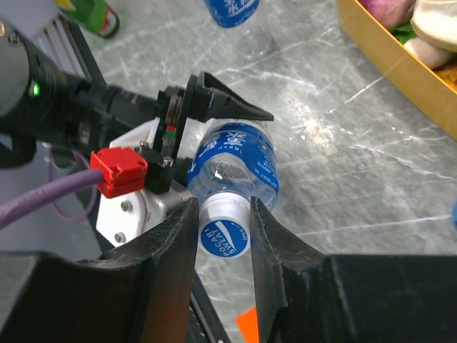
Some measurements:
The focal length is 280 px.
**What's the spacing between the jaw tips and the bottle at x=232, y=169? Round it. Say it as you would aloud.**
two centimetres

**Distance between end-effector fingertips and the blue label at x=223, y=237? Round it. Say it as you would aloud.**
two centimetres

